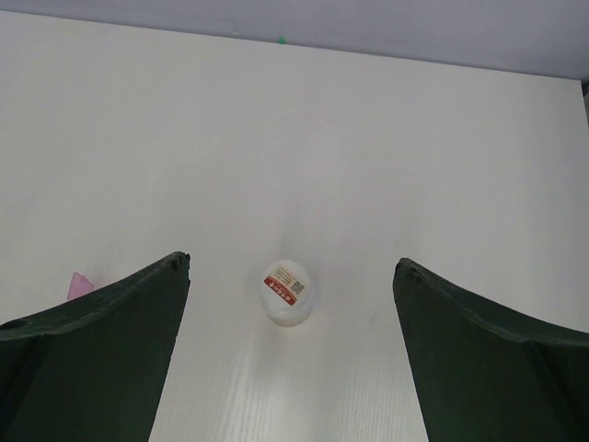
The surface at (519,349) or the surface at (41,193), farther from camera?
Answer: the surface at (41,193)
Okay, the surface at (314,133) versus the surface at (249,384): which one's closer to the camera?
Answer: the surface at (249,384)
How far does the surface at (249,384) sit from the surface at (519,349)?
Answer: 33.2 cm
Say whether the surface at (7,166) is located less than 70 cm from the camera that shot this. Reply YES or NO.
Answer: YES
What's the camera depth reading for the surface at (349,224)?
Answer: 41.7 cm
